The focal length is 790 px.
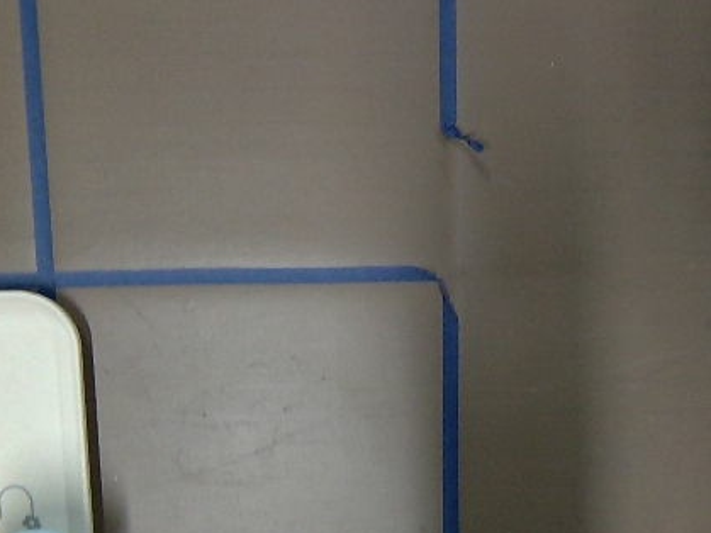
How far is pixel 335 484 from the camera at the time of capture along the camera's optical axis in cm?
48.4

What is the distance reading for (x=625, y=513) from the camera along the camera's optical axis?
47.4 cm

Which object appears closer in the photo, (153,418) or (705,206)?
(705,206)

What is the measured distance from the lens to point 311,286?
0.476 m

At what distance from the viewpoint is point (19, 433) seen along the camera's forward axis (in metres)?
0.491

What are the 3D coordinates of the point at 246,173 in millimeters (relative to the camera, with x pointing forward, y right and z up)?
(473, -63, 54)

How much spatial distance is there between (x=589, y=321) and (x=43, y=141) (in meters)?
0.339

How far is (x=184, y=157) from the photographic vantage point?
0.475 m

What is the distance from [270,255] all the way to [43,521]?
0.216 metres

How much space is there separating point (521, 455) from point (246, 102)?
0.269 meters

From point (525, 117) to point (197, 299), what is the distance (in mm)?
222

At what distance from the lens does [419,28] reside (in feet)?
1.514

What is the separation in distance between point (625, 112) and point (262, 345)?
0.257 metres

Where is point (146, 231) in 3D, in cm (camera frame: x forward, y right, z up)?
(48.0, -12.2, 2.0)

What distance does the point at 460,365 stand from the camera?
474mm

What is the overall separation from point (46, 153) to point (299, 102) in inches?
5.88

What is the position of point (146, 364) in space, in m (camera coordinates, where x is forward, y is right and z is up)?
(0.486, -0.125, -0.059)

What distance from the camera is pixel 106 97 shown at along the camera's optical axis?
47.5 centimetres

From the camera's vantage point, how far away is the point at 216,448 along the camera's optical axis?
0.487 metres
